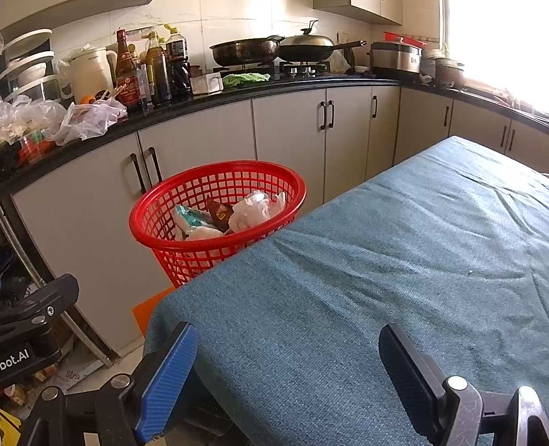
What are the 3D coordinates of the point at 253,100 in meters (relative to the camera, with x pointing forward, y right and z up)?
(0.859, -0.074, 0.415)

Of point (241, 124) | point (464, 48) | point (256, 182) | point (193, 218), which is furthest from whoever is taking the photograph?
point (464, 48)

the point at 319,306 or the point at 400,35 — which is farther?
the point at 400,35

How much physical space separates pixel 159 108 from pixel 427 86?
58.42 inches

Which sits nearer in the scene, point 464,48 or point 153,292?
point 153,292

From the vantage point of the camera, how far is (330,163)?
4.214ft

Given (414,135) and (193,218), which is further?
(414,135)

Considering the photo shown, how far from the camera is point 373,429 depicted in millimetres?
103

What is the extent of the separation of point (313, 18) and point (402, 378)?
200.4cm

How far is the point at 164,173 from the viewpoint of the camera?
0.76m

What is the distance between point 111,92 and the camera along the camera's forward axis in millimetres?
741

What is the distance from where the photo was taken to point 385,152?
1.62 meters

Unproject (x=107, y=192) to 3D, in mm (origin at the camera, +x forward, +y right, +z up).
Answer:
(653, -459, 94)

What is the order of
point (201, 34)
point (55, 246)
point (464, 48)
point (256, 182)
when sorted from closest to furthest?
1. point (256, 182)
2. point (55, 246)
3. point (201, 34)
4. point (464, 48)

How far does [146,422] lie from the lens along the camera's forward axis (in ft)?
0.19

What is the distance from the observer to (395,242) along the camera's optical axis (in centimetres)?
22.4

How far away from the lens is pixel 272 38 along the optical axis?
0.91 meters

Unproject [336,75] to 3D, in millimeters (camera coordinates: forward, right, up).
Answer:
(1269, 311, 788)

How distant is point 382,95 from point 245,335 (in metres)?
1.56

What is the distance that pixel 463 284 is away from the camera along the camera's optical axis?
17.8cm

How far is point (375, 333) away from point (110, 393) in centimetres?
14.9

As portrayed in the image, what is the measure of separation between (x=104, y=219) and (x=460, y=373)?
0.82 metres

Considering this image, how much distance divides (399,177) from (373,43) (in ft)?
5.39
